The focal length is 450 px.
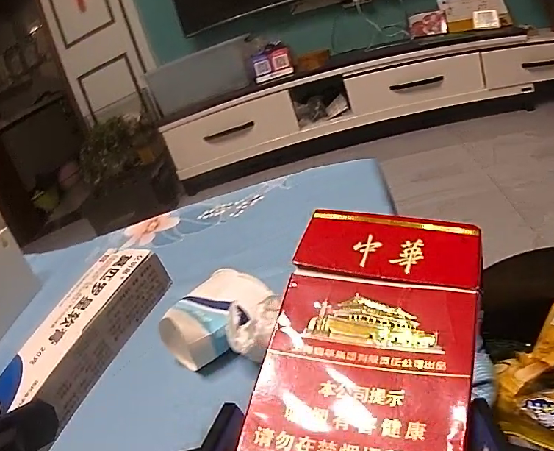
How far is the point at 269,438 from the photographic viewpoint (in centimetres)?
10.0

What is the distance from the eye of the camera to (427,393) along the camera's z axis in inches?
3.88

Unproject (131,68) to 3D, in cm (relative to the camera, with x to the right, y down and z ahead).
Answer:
(-77.3, -82.3, 218.2)

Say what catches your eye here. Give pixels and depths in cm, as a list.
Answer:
- red cigarette carton (372, 362): 10.9 cm

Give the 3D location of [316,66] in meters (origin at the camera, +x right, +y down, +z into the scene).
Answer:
(0.147, -0.691, 1.878)

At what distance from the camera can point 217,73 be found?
196.4 centimetres

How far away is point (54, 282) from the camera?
2.193 ft

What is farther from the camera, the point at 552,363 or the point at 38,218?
the point at 38,218

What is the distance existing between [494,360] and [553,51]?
6.336 ft

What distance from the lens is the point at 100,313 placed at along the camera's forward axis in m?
0.191

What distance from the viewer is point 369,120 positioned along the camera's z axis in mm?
1918

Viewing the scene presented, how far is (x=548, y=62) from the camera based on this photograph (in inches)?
66.75

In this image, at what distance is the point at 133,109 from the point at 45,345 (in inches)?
90.59

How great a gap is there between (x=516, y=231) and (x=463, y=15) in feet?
4.436

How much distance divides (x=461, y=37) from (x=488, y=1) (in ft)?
1.141

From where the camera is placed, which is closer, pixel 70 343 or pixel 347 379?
pixel 347 379

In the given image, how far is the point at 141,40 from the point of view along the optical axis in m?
2.110

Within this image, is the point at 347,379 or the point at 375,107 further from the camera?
the point at 375,107
